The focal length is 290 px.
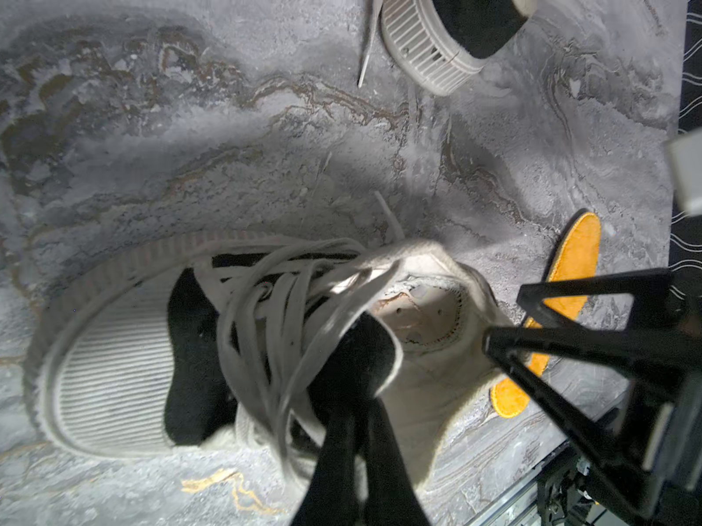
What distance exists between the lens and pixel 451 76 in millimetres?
178

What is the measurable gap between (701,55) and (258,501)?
743 mm

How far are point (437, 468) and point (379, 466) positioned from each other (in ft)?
0.819

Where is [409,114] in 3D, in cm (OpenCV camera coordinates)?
(4.3, -10.1, 20.6)

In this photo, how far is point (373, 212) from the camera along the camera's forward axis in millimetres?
204

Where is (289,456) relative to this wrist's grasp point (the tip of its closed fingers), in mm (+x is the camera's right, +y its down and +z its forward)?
(-23, 12, 0)

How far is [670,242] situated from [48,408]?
72.9cm

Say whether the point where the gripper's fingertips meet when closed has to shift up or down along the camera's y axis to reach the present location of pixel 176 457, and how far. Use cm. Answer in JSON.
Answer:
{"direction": "down", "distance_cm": 5.3}

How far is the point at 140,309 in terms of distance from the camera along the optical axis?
0.414 ft

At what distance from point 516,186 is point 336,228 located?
0.611 feet

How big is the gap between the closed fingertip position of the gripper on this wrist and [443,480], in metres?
0.239

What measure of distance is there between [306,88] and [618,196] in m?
0.412

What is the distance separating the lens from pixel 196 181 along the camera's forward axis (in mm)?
155

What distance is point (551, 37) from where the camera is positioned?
265 mm

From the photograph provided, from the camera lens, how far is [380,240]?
210 mm

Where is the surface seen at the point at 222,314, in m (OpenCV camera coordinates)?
(-0.054, 0.020, 0.128)

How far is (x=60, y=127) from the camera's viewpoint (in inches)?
5.12

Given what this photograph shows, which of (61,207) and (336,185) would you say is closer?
(61,207)

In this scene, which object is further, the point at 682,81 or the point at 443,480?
the point at 682,81

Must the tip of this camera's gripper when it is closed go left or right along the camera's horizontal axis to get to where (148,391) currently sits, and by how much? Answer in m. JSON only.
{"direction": "left", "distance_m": 0.085}

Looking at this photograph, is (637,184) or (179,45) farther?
(637,184)

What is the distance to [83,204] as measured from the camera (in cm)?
13.7

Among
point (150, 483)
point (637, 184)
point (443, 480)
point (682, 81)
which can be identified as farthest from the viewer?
point (682, 81)

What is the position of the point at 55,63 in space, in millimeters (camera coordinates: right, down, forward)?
(-125, -80, 126)

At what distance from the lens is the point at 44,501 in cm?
14.8

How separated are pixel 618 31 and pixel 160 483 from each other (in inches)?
22.30

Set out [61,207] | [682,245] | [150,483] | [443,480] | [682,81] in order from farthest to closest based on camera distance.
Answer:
1. [682,245]
2. [682,81]
3. [443,480]
4. [150,483]
5. [61,207]
